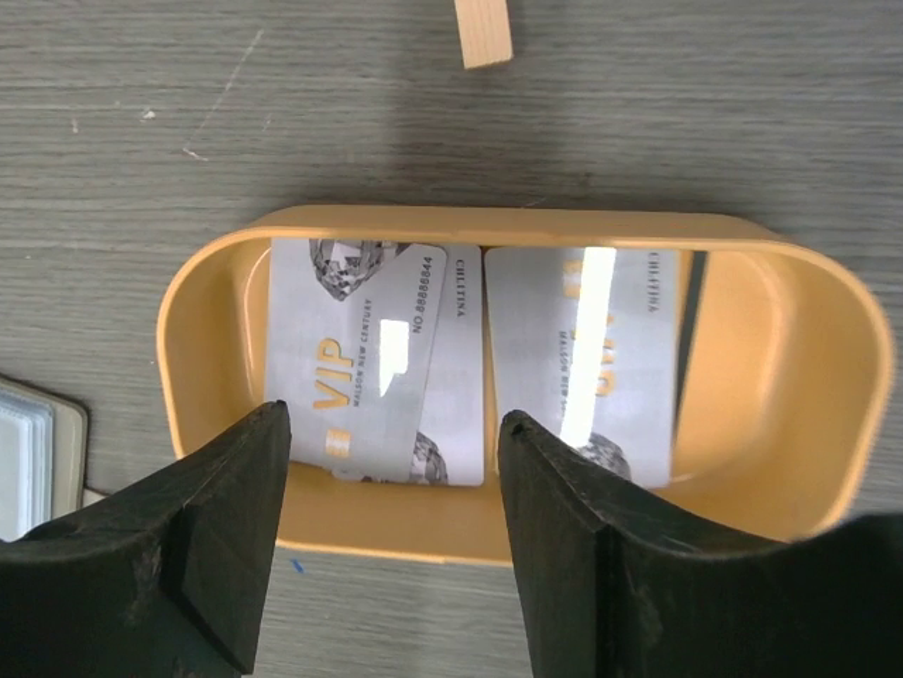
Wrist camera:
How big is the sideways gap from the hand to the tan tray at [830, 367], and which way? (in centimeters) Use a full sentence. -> The side offset from the fingertips to the tan tray at [830, 367] works out to 11.8 cm to the right.
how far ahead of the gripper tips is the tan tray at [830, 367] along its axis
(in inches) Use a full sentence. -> The approach-axis offset between the TCP and the tan tray at [830, 367] is 0.7 in.
